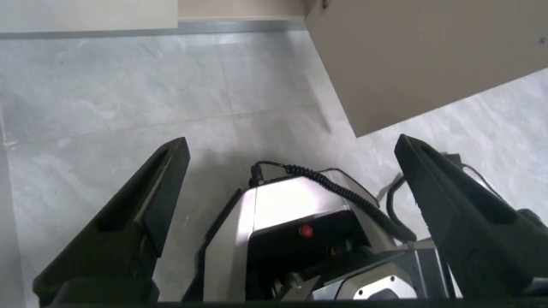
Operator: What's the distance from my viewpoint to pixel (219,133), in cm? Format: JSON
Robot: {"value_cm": 82.6}
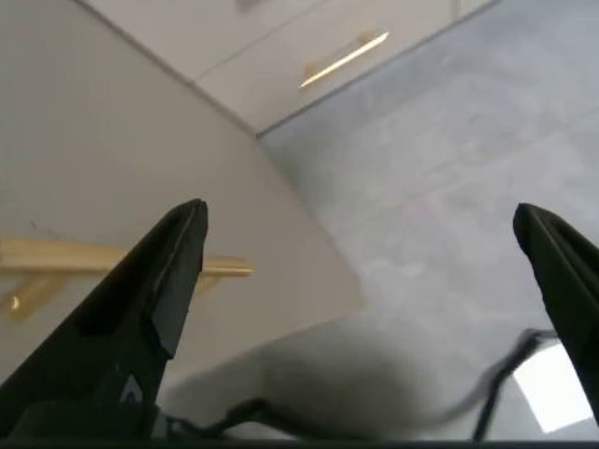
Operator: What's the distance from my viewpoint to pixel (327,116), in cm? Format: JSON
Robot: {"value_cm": 86.2}
